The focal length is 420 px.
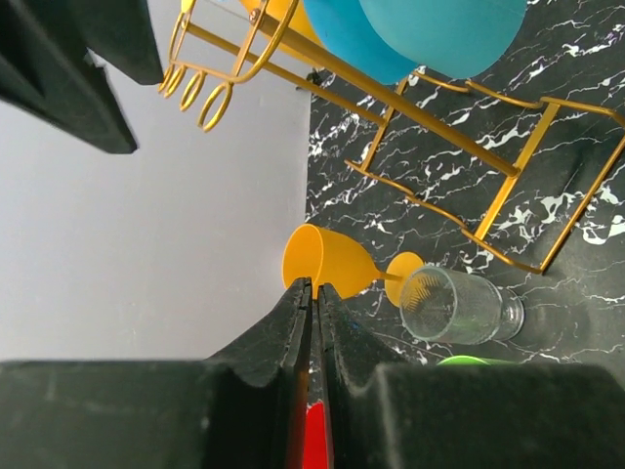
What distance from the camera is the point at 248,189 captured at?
2.526 ft

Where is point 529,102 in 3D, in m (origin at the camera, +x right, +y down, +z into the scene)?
(0.239, -0.145, 0.457)

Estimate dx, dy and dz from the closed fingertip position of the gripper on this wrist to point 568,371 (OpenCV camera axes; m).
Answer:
(0.020, -0.008, -0.116)

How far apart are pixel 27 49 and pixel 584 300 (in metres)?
0.430

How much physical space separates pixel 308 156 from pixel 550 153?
0.500 meters

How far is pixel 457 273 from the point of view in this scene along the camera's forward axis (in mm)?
384

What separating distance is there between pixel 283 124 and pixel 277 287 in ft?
1.072

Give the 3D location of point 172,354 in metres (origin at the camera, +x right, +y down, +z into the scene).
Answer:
(-0.210, 0.180, 0.634)

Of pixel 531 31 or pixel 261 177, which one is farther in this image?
pixel 261 177

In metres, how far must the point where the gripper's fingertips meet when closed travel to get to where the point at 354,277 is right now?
0.327

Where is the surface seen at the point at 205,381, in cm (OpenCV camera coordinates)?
(-0.9, 1.2, 3.6)

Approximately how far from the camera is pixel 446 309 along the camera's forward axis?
1.363ft

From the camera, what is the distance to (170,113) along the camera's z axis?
719 mm

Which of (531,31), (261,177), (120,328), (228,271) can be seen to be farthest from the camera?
(261,177)

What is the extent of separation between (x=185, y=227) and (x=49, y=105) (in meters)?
0.533

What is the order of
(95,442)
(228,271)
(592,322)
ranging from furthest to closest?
(228,271), (592,322), (95,442)

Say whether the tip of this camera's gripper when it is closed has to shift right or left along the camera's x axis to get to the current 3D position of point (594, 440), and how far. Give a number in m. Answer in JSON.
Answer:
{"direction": "right", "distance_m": 0.020}

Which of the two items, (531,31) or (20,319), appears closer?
(531,31)

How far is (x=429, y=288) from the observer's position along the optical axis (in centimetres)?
41.0

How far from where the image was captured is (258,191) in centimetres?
77.9

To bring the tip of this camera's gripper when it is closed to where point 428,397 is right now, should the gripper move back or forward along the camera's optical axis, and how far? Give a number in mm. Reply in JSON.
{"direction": "back", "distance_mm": 117}

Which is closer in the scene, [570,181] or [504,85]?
[570,181]

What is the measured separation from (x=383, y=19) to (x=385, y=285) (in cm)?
37.5

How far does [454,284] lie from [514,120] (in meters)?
0.229

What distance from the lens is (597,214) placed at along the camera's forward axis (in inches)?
14.85

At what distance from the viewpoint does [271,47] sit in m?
0.263

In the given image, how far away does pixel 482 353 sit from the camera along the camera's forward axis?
446mm
